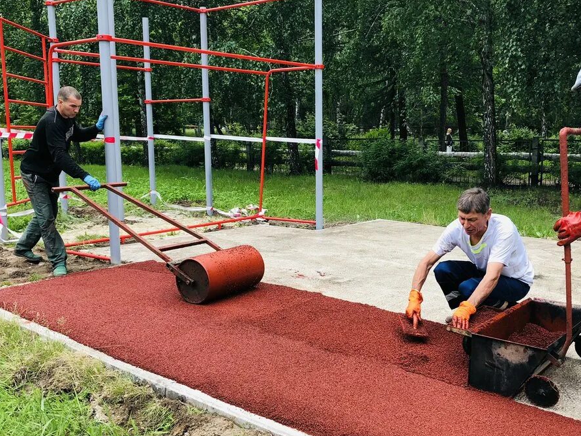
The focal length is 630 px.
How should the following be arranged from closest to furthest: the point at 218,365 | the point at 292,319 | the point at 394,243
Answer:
the point at 218,365 → the point at 292,319 → the point at 394,243

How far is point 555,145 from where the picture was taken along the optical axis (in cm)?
1592

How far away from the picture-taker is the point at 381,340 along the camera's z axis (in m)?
4.13

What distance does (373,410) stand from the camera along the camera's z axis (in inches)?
122

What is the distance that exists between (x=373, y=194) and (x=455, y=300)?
9418 mm

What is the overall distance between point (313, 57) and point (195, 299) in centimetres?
1306

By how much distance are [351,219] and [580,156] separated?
824 centimetres

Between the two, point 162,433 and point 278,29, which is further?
point 278,29

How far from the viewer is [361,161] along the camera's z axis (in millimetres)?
16929

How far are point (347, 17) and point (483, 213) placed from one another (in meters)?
13.8

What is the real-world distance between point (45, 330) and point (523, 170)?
13.2m

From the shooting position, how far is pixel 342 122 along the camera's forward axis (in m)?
27.8

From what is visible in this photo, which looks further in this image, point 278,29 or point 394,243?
point 278,29

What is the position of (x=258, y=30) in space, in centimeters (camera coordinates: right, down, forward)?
(-80, -478, 1639)

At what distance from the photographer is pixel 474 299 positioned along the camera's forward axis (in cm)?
363

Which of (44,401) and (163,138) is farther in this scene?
(163,138)

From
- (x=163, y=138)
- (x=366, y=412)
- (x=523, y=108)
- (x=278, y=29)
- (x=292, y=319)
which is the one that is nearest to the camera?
(x=366, y=412)

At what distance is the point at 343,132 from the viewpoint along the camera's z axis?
23156 mm

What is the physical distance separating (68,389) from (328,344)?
62.1 inches

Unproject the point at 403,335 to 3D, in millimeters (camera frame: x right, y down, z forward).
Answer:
(756, 789, 4169)

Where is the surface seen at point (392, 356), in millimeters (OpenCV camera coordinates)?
(633, 853, 3846)

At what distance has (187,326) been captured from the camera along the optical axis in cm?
444

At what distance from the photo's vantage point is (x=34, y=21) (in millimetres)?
20269
